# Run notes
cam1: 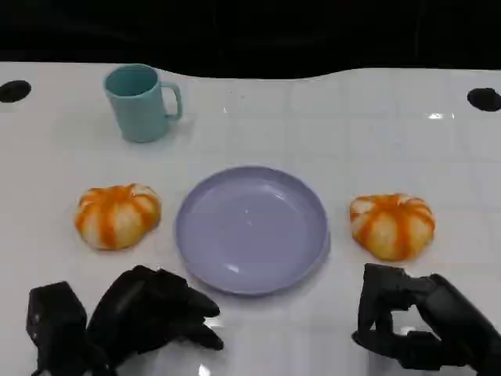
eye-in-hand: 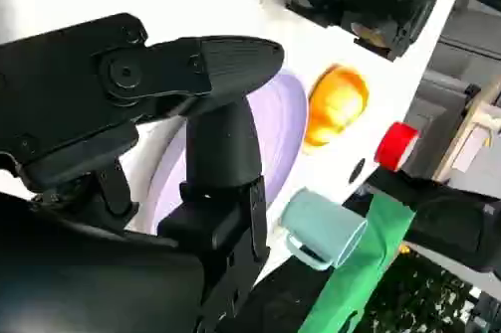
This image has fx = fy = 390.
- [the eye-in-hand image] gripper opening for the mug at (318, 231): 11.7 cm
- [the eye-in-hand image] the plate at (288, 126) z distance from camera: 38.3 cm
